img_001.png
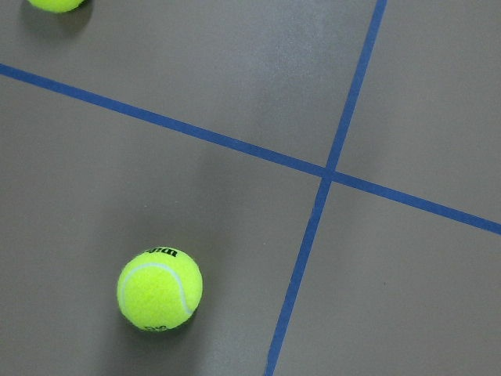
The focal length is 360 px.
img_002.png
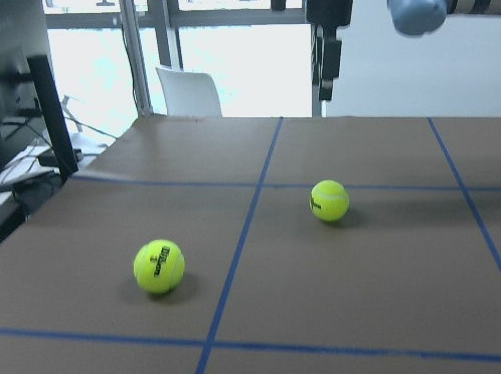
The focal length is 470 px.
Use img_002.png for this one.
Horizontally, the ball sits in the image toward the left.
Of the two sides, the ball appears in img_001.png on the left.
